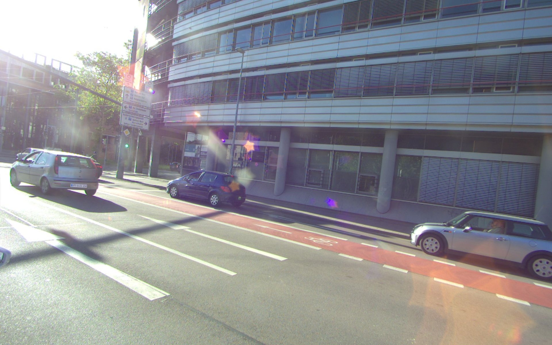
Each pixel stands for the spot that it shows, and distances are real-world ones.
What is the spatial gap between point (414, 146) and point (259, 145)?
29.9 ft

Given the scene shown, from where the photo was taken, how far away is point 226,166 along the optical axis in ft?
66.0

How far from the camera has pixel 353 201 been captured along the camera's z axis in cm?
1486

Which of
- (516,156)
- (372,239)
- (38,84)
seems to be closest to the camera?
(372,239)

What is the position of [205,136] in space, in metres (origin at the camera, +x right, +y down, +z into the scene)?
(-5.79, -3.35, 22.91)

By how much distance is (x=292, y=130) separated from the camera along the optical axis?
17.3 meters

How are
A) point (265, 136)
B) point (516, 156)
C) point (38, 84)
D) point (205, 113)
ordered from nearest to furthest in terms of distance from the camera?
point (516, 156)
point (265, 136)
point (205, 113)
point (38, 84)

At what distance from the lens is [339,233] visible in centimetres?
984

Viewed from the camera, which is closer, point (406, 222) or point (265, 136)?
point (406, 222)

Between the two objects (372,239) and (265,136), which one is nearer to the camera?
(372,239)

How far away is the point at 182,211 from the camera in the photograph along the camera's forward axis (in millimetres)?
10123

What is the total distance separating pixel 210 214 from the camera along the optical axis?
10271 mm

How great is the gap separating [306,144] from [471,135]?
8.08 m

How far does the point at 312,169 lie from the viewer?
1657cm

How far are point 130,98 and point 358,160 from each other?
697 inches

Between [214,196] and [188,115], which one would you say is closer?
[214,196]

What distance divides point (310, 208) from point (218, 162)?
8.40 metres

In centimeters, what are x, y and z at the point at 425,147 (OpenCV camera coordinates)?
(719, -153, 1378)

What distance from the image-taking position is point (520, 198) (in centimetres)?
1187

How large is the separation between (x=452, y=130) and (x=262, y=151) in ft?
35.5

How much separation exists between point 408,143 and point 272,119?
7.45 metres

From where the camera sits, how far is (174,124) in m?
22.0

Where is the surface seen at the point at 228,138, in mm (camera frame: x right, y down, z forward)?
(-3467, -2871, 20188)
